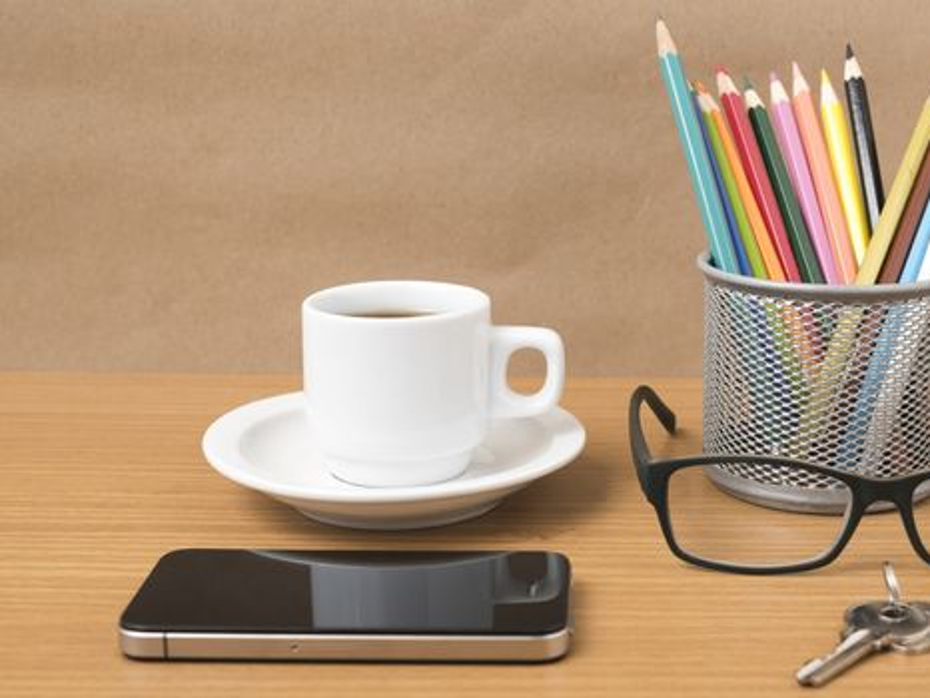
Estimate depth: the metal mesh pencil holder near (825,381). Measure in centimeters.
Around 70.4 centimetres.
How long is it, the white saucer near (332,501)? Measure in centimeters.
About 11.2 centimetres, I think.
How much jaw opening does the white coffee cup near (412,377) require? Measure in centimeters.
I'd estimate 6.1 centimetres.
